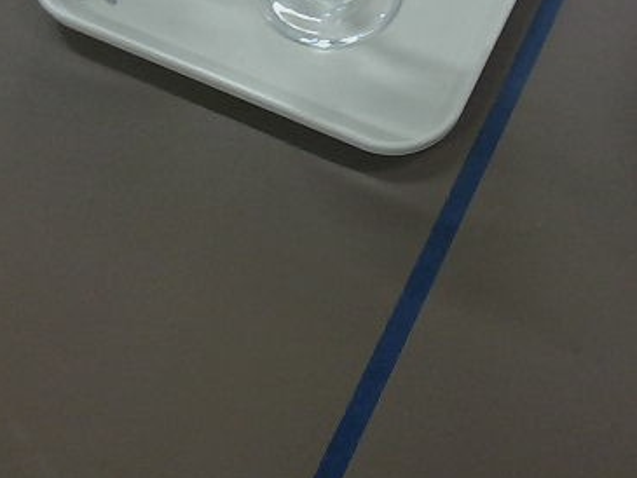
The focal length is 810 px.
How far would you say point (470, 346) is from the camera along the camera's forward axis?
32.6 centimetres

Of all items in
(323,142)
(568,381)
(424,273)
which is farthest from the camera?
(323,142)

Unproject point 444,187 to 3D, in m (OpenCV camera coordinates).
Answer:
(0.055, -0.022, 0.351)

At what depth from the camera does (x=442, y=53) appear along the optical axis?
37.4 cm

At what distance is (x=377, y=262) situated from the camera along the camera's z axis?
341 mm

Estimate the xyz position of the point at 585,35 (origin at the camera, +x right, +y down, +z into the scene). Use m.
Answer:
(0.127, -0.097, 0.374)

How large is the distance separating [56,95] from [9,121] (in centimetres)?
2.4

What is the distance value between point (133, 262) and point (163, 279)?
0.051 feet

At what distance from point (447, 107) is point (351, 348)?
0.386 feet

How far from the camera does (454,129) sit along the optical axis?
1.187ft

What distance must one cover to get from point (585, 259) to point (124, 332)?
0.19 metres

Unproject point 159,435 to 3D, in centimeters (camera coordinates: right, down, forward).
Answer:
(-6.1, 7.5, 32.3)

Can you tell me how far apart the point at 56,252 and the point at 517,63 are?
8.76 inches

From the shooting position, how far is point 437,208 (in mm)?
348

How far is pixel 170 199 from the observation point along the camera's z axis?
1.178 ft

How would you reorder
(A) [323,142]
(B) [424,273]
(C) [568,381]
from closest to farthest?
(C) [568,381], (B) [424,273], (A) [323,142]

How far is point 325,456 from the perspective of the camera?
0.32 meters

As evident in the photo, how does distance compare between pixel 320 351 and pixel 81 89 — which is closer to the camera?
pixel 320 351

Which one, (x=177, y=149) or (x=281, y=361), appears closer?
(x=281, y=361)

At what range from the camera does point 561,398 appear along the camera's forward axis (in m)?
0.32

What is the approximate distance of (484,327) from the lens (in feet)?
1.08

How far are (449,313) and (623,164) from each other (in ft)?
0.34

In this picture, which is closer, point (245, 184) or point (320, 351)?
point (320, 351)
